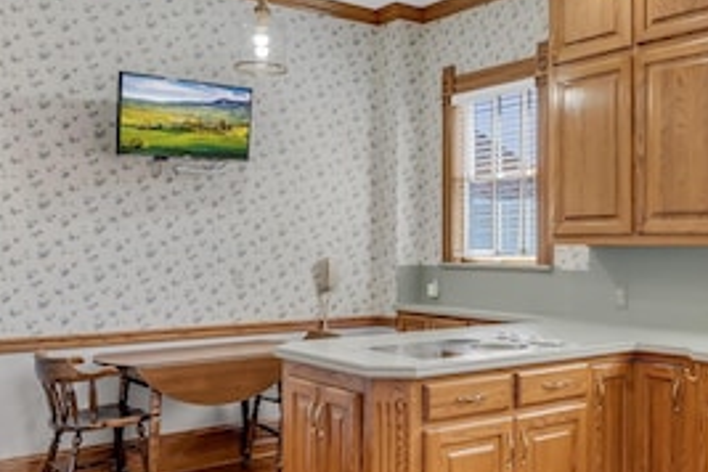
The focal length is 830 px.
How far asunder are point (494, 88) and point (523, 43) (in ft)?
1.13

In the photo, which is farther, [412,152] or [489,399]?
[412,152]

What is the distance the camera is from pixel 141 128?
4.89 metres

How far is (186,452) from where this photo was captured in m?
5.12

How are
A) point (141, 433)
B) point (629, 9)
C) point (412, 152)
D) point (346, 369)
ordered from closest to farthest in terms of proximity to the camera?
1. point (346, 369)
2. point (629, 9)
3. point (141, 433)
4. point (412, 152)

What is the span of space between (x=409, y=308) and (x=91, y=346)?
1.82m

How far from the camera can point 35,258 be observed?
4.79m

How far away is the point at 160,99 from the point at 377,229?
1.65 meters

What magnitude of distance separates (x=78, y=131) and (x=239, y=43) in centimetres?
107

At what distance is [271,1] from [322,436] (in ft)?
10.7

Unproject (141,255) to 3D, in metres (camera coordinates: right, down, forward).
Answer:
(-1.13, 0.11, 5.05)

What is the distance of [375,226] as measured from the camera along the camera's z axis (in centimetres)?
583

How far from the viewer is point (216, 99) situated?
5092 mm

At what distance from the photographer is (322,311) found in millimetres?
5553

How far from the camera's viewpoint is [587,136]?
12.5 ft

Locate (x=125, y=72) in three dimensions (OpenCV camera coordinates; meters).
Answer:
(-1.19, -0.89, 4.93)

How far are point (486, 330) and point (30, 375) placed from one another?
247cm

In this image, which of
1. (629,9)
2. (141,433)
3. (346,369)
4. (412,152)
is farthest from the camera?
(412,152)

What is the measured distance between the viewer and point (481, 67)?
5.09m

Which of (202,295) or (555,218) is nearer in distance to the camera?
(555,218)

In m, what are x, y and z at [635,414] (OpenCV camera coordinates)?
(1.15, 0.74, 3.26)

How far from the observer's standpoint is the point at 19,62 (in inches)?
187
